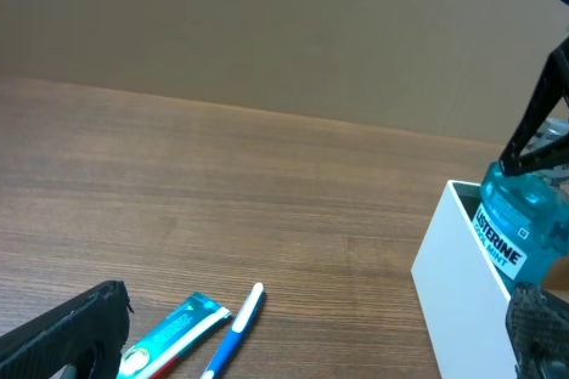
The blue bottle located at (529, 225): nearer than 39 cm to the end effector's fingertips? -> Yes.
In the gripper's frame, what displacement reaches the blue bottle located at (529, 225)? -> Right by 13.3 cm; down by 7.4 cm; forward by 13.6 cm.
